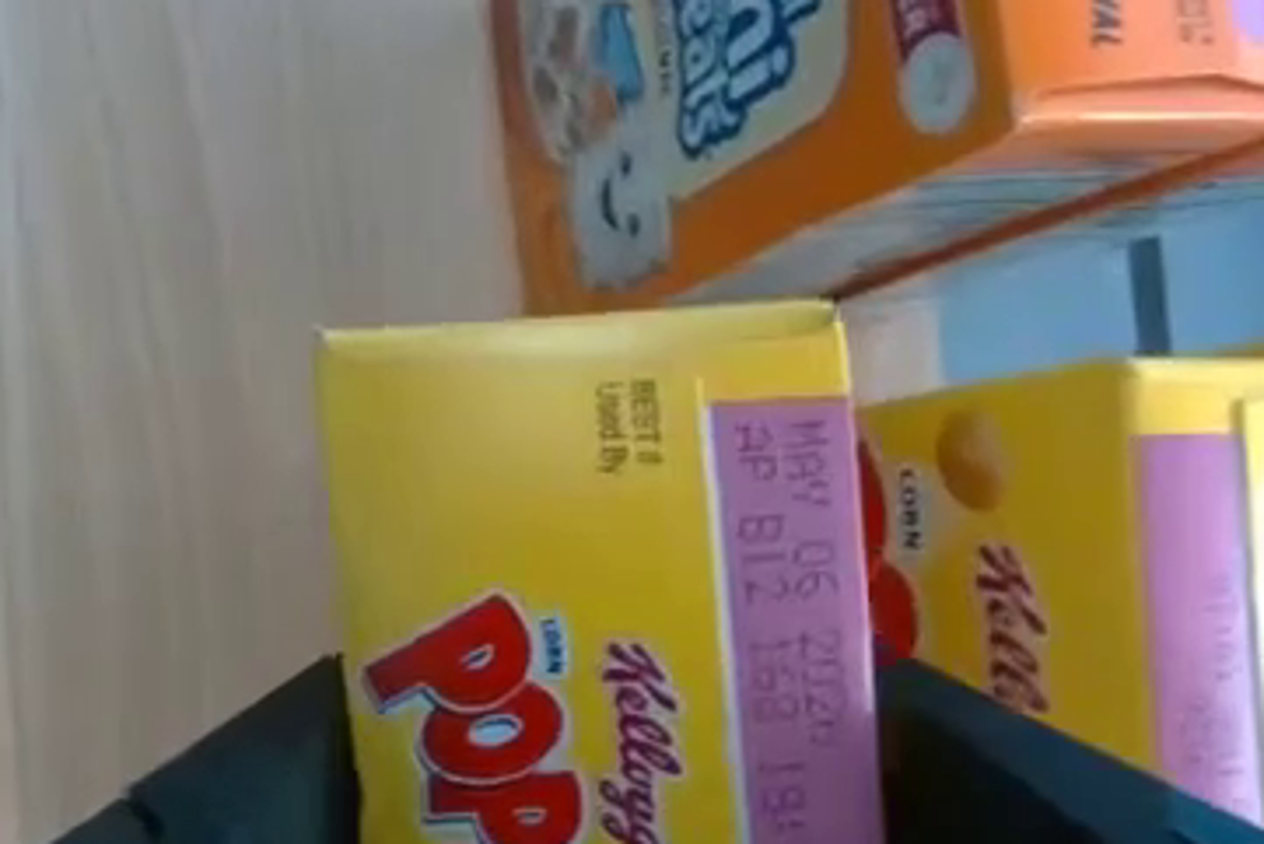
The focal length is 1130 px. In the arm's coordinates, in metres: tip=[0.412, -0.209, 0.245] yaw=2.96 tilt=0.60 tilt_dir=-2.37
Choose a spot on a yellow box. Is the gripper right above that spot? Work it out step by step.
Yellow box: at (589, 747)
Where the gripper would land: (632, 699)
Gap right in the picture ≈ -0.013 m
Gap up in the picture ≈ -0.003 m
Picture right, in the arm's axes = (cos(yaw), sin(yaw)) = (cos(2.96), sin(2.96)) = (-0.984, 0.181)
Picture up, in the arm's axes = (-sin(yaw), cos(yaw)) = (-0.181, -0.984)
Move = gap right × picture right + gap up × picture up = -0.013 × (-0.984, 0.181) + (-0.003) × (-0.181, -0.984) = (0.013, 0.001) m
Target = tip + move = (0.412, -0.209) + (0.013, 0.001) = (0.425, -0.208) m
Distance to move = √(0.013² + 0.001²) = 0.013 m
Lined up (within 0.02 m)? 0.013 < 0.02, so yes
